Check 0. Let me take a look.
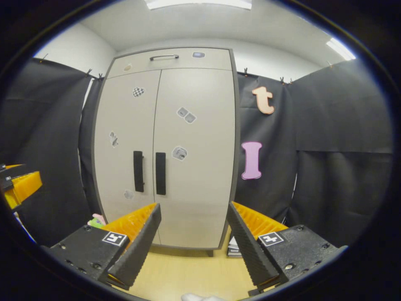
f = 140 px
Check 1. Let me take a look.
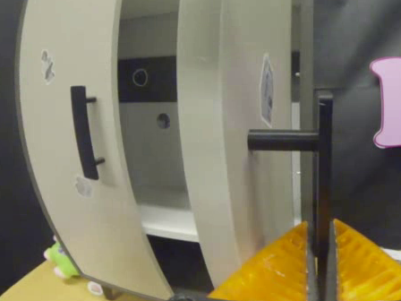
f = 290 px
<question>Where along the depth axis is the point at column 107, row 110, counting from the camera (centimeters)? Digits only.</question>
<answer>41.0</answer>
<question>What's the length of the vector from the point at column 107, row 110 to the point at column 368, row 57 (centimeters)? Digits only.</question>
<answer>74.6</answer>
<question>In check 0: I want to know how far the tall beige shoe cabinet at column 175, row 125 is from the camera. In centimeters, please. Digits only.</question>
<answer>40.0</answer>
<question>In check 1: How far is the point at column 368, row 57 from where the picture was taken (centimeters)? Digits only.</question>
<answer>70.8</answer>
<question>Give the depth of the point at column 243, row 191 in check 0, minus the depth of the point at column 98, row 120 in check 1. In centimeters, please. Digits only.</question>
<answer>55.4</answer>
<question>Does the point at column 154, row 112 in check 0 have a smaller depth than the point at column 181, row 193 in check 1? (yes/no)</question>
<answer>yes</answer>
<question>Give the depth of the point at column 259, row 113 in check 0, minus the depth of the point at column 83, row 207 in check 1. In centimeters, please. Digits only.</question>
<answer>48.1</answer>
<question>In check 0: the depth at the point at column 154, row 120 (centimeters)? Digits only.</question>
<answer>40.2</answer>
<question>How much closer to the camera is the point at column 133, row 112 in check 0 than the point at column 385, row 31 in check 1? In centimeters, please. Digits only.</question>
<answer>27.1</answer>
